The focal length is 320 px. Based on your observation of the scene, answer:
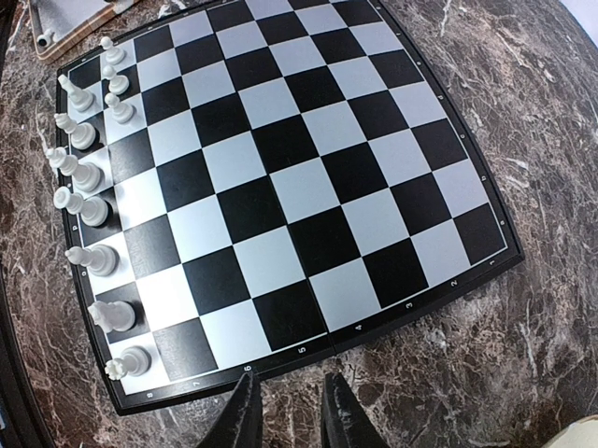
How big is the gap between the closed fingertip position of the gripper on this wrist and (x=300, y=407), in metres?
0.099

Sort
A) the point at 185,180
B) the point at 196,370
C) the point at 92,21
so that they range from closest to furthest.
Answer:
the point at 196,370 → the point at 185,180 → the point at 92,21

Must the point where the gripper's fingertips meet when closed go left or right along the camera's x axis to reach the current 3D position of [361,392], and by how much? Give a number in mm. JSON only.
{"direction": "right", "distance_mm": 43}

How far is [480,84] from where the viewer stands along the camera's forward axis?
0.218 m

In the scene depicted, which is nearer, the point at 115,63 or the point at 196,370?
the point at 196,370

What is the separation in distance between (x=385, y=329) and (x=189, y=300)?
111 millimetres

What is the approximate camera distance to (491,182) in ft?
0.602

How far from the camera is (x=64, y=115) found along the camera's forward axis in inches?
6.29

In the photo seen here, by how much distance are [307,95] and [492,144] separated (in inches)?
5.75

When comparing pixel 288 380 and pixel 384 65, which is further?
pixel 384 65

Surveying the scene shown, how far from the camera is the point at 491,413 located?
16.8cm

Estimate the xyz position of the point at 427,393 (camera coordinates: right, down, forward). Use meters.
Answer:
(0.088, 0.108, 0.173)

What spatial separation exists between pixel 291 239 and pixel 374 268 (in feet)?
0.161

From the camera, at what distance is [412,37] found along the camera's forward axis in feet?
0.744

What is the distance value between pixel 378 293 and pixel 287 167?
89 mm

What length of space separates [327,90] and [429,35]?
5.02 inches

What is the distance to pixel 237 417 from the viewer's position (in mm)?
67

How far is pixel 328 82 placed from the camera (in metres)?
0.197

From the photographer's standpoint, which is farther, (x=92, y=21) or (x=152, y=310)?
(x=92, y=21)

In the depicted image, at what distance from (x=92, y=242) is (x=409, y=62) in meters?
0.249

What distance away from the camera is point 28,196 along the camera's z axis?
7.88 inches

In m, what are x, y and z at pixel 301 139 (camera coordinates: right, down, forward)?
(0.006, -0.051, 0.188)

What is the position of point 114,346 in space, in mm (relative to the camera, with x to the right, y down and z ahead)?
(-106, 74, 164)

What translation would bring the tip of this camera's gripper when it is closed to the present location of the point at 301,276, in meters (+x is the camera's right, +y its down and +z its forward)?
(0.005, -0.024, 0.079)

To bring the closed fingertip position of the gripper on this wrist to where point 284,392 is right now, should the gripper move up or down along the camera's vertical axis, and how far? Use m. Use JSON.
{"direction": "down", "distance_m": 0.049}

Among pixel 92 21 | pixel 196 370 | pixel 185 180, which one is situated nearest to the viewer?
pixel 196 370

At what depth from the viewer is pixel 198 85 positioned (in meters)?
0.197
